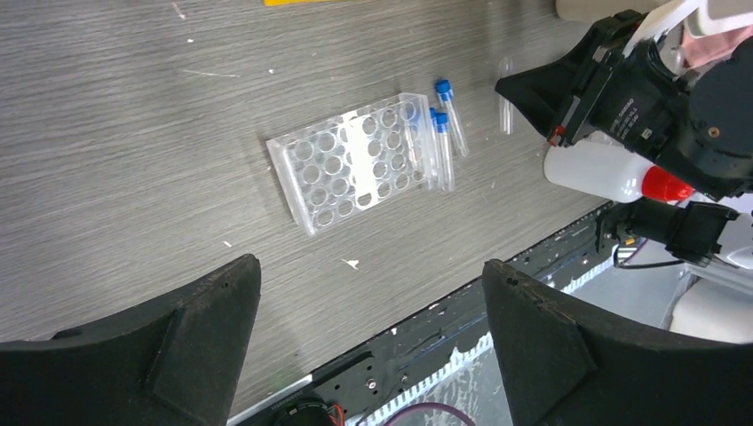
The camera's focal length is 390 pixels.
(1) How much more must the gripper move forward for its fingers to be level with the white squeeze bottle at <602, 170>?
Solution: 226 mm.
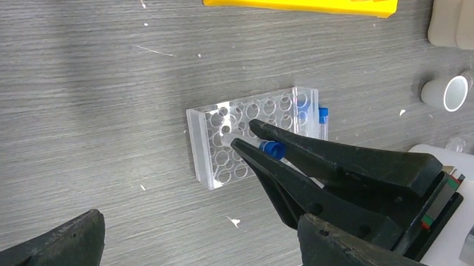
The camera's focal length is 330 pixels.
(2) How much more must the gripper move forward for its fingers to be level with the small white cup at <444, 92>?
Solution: 264 mm.
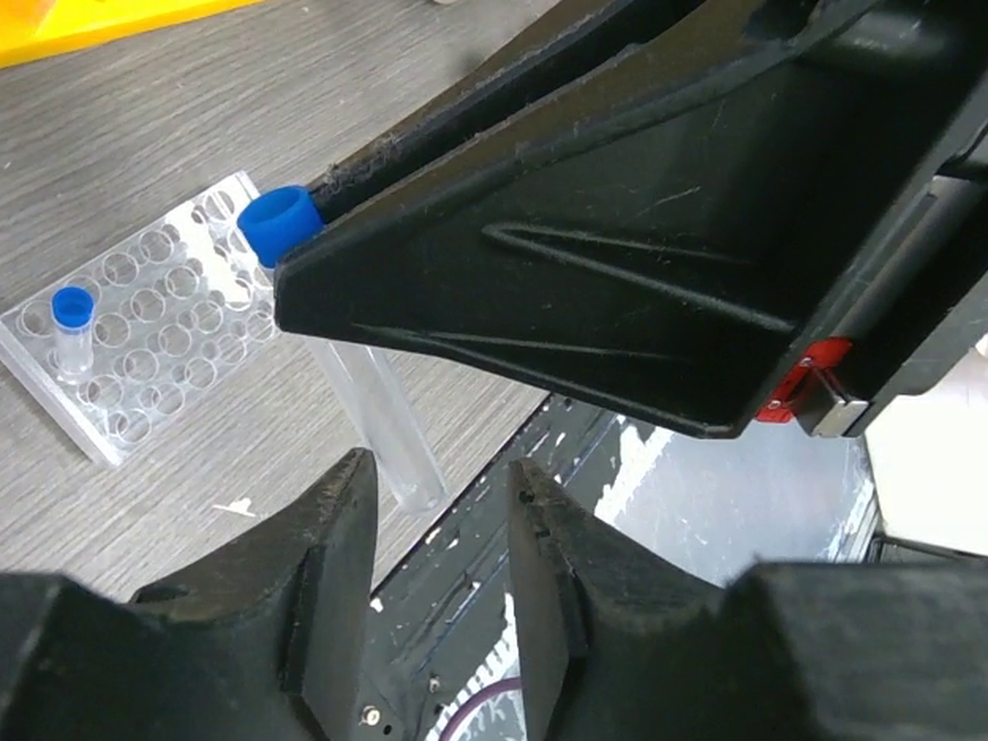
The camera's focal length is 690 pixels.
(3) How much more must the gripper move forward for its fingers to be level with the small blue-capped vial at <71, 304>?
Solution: 88 mm.
